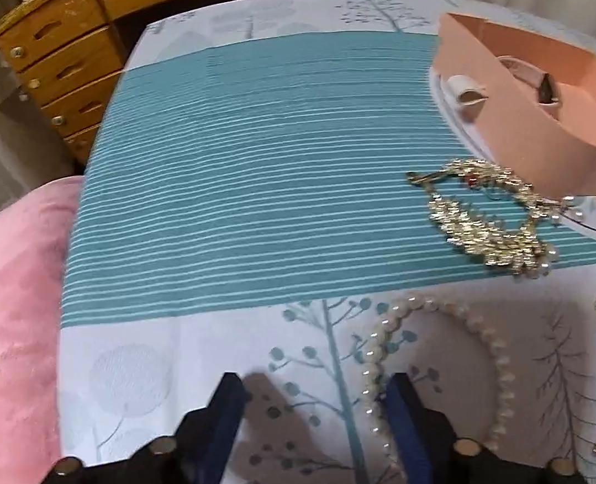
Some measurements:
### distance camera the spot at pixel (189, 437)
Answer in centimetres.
Roughly 8 cm

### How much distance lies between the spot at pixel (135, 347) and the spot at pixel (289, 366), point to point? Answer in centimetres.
Roughly 7 cm

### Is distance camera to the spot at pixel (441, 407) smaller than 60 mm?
No

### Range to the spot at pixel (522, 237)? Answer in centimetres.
Roughly 13 cm

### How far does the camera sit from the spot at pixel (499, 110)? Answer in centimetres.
Roughly 16 cm

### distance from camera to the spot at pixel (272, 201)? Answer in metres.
Roughly 0.16 m

